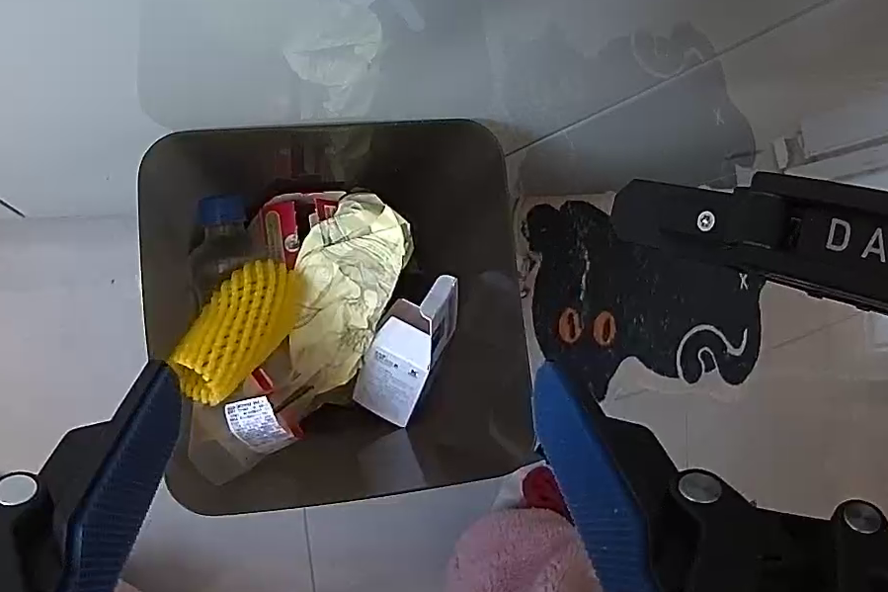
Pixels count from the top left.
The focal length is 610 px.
> In which direction, left or right, would the yellow ridged foam sleeve at [248, 317] travel across the frame if it were taken away from the middle?
Left
> Suppose the planner mirrors the frame horizontally. Which side, right or left, holds the yellow ridged foam sleeve at [248, 317]?
Right
